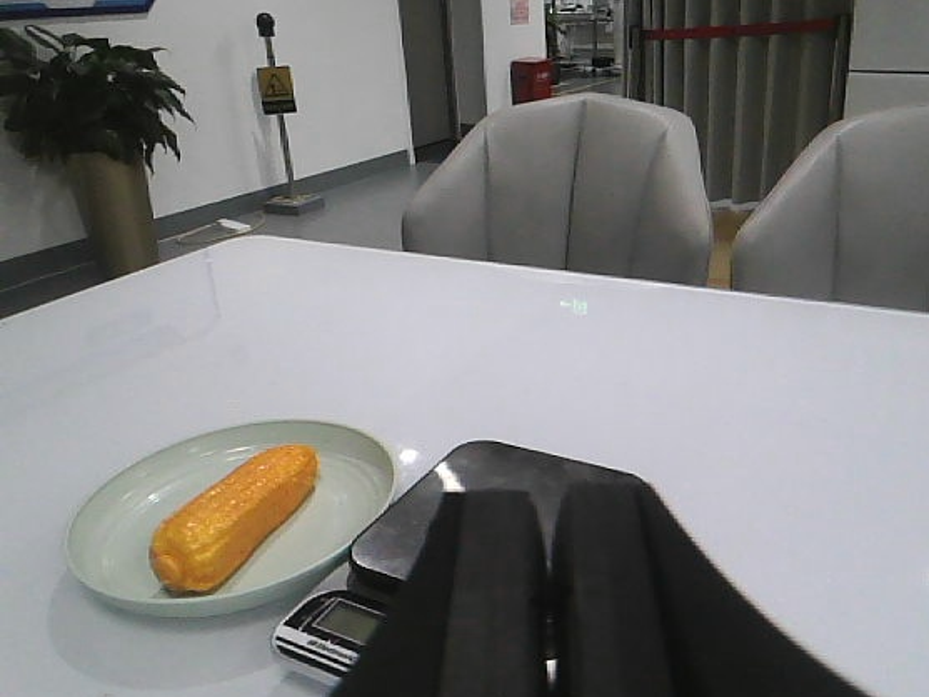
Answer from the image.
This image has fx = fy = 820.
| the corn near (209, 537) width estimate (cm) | 4 |
